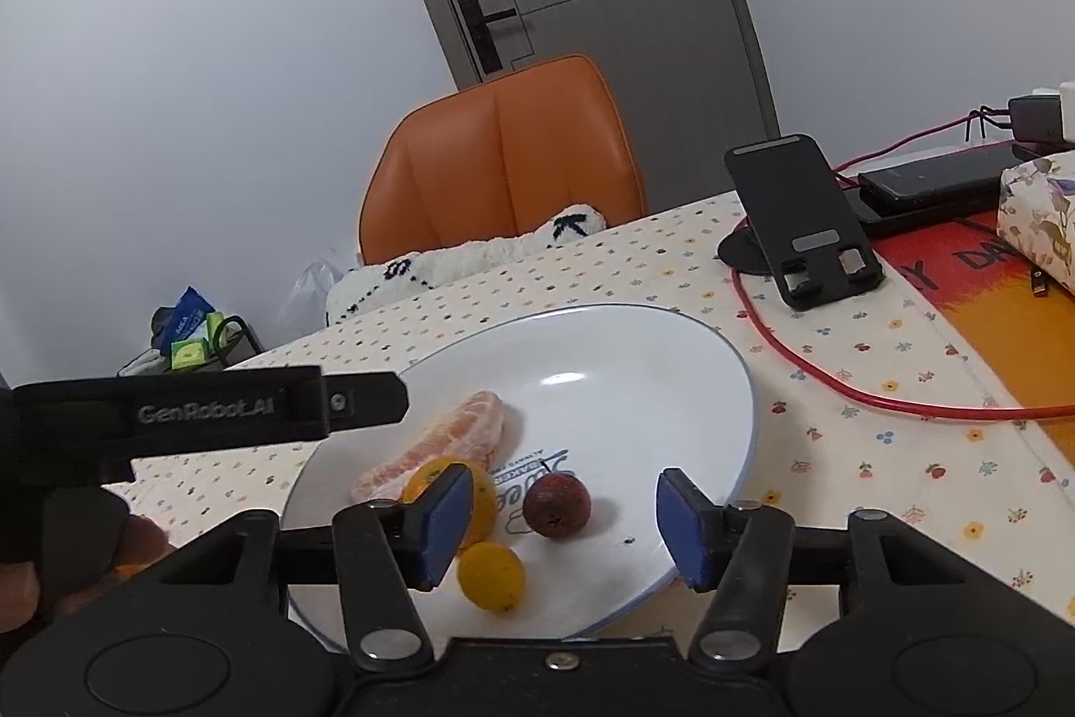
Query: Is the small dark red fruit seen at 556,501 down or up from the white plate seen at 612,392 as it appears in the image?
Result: down
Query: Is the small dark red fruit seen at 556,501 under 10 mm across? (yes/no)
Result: no
